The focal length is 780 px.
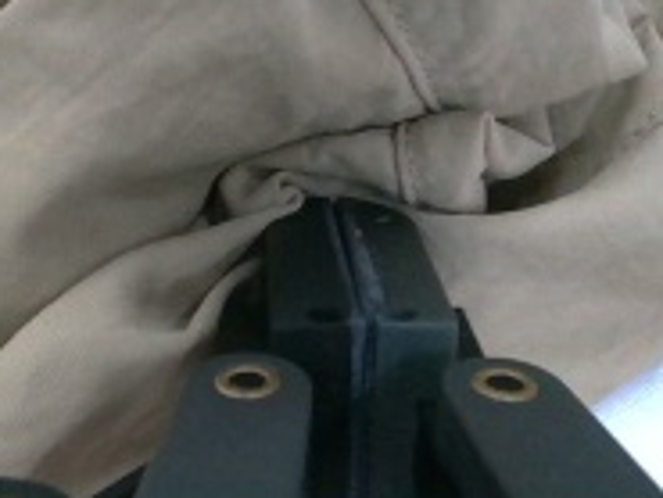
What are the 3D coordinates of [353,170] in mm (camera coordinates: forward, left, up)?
(79, -2, 8)

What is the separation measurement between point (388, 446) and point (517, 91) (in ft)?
0.13

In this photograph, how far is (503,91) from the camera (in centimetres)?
7.9

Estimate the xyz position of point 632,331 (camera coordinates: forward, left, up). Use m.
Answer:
(0.098, -0.037, -0.010)

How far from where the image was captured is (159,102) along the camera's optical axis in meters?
0.07

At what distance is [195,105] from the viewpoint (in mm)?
72

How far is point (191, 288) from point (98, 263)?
1.0 centimetres

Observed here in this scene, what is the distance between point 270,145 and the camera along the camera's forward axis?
7.6cm

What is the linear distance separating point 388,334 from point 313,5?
31 millimetres

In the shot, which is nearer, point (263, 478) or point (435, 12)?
point (263, 478)

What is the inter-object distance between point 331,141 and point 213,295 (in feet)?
0.06

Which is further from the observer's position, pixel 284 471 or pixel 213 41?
pixel 213 41

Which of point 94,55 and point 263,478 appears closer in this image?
point 263,478

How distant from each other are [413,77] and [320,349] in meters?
0.03

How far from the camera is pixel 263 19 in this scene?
69 millimetres

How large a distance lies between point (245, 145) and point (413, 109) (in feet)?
0.06

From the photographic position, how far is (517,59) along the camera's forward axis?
0.08 metres

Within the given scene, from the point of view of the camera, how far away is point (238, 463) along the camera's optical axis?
0.04 m

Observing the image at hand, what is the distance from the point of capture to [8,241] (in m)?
0.07

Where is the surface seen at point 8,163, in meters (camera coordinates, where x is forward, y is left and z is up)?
(0.072, 0.031, 0.008)

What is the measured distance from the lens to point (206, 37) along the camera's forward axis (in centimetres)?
7.0
